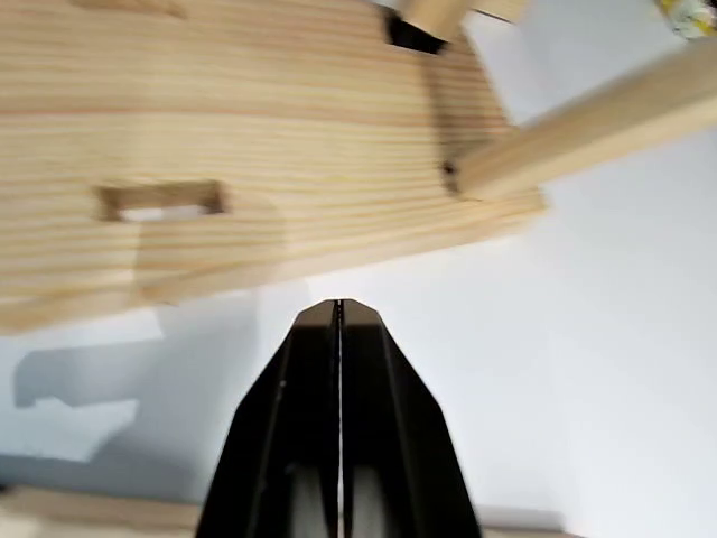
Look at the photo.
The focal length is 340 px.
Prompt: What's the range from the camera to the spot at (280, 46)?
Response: 15.7 cm

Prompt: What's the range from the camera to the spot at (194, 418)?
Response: 11.1 cm

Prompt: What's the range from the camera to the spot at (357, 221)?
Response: 14.1 cm

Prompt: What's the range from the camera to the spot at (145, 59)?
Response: 12.9 cm

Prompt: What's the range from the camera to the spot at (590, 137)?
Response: 12.8 cm

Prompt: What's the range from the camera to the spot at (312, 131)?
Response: 14.7 cm

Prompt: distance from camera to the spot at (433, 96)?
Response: 18.7 cm

